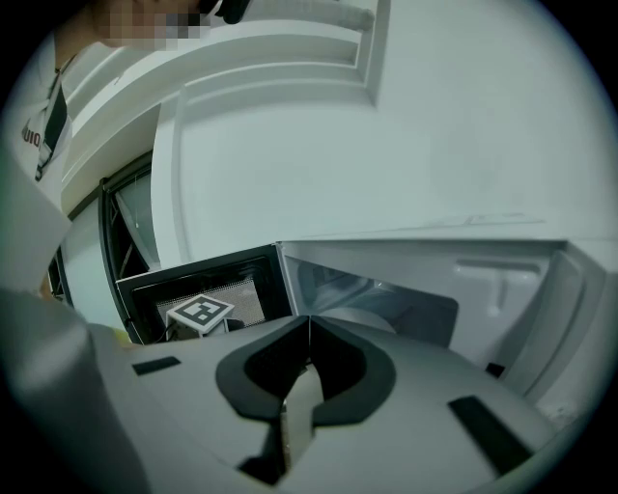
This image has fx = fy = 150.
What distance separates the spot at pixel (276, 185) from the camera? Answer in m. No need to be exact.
0.51 meters
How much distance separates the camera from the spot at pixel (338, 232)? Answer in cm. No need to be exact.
56 centimeters
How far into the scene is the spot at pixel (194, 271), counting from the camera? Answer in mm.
231 millimeters
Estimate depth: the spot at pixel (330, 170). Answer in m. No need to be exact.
0.54 meters
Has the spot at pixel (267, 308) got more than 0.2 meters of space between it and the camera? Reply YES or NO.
YES
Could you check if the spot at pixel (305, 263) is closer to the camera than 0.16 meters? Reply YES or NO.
NO
